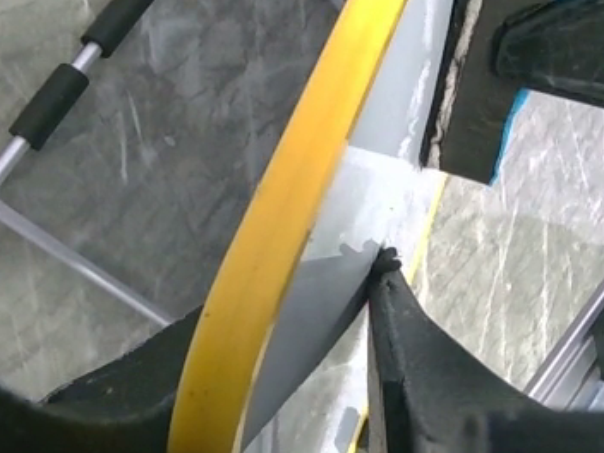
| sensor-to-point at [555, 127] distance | 423 millimetres |
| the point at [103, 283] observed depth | 229 millimetres |
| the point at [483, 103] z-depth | 146 millimetres |
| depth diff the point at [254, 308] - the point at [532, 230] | -343 millimetres |
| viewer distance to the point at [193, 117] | 245 millimetres |
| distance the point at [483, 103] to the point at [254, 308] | 94 millimetres |
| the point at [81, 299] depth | 225 millimetres |
